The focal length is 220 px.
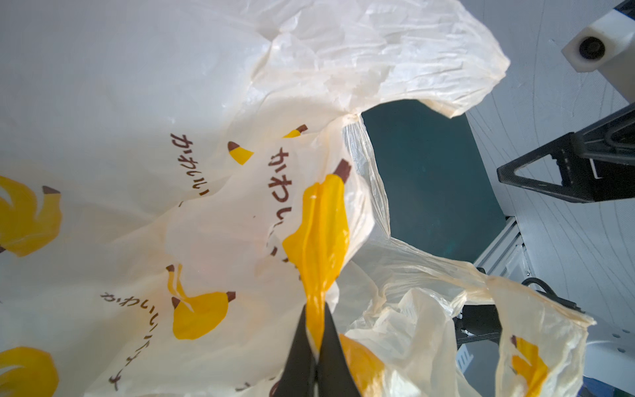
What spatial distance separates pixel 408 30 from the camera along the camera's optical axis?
91mm

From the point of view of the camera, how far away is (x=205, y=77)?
0.110m

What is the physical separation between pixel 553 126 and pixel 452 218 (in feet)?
0.859

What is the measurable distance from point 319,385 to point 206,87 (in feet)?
0.412

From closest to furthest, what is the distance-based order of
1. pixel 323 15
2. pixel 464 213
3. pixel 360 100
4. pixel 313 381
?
1. pixel 313 381
2. pixel 323 15
3. pixel 360 100
4. pixel 464 213

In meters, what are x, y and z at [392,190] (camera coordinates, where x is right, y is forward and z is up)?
(0.134, 0.385, 0.008)

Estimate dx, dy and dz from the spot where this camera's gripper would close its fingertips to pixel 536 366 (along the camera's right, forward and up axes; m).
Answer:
(0.120, 0.026, -0.036)

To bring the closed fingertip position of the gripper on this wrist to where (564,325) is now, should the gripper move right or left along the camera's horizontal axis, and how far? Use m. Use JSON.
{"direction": "right", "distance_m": 0.133}

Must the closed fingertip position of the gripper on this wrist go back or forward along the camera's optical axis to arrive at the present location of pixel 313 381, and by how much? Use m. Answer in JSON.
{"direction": "back", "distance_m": 0.030}

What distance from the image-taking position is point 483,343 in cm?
44.0

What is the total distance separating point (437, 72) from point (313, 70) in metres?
0.056

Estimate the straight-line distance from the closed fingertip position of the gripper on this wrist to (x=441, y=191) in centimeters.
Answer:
43.5

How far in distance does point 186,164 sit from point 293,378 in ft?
0.387

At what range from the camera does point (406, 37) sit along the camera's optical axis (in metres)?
0.092

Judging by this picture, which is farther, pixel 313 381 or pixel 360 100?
pixel 360 100

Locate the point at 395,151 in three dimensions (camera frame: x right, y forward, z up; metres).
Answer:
(0.144, 0.401, 0.074)

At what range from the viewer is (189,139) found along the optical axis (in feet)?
0.409

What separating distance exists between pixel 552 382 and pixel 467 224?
1.311 feet

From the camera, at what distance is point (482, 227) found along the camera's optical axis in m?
0.493

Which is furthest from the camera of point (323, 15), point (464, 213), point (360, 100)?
point (464, 213)

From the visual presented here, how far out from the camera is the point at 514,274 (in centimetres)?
52.3

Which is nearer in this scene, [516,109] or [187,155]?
[187,155]

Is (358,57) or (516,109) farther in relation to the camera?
(516,109)

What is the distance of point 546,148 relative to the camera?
0.216 metres

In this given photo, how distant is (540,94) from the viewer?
0.440m

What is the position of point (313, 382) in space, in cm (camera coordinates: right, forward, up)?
(-0.1, 6.4, -5.0)

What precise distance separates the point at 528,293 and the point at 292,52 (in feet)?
0.600
